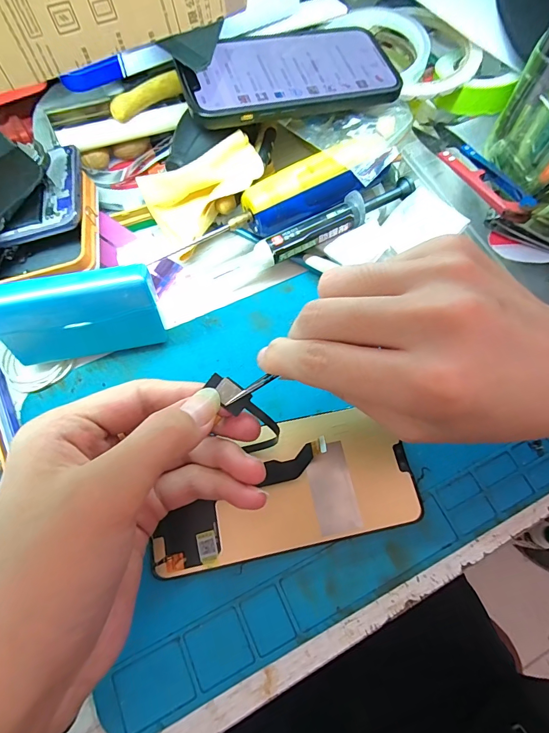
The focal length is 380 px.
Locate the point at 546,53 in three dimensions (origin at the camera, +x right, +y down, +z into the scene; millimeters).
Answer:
(147, -168, 203)

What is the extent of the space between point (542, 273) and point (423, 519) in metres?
0.180

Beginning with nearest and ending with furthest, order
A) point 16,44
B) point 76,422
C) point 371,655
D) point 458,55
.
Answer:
point 16,44 → point 76,422 → point 458,55 → point 371,655

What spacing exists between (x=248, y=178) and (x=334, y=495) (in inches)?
8.33

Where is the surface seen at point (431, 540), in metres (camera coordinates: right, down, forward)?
(0.089, 0.098, 0.213)

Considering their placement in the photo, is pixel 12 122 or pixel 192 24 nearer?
pixel 192 24

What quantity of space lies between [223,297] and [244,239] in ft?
0.171

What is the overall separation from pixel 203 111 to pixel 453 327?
20.6 cm

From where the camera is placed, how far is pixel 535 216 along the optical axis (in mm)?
247

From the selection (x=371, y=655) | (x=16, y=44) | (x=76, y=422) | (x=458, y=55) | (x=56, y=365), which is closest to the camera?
(x=16, y=44)

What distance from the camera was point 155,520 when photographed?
0.192 meters

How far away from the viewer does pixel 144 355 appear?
248mm

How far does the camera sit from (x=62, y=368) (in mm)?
243

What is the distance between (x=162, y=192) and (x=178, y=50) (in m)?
0.080

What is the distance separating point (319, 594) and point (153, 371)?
0.537 feet

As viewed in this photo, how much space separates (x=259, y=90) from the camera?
0.241 meters

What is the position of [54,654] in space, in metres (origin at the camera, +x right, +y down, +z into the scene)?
(-0.071, 0.093, 0.122)

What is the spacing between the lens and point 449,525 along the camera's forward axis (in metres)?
0.216

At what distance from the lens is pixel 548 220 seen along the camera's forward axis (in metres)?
0.244

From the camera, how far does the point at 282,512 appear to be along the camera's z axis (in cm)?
21.6

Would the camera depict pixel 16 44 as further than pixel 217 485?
No

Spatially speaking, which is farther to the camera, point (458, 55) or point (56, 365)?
point (458, 55)

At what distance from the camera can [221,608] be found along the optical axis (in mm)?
200
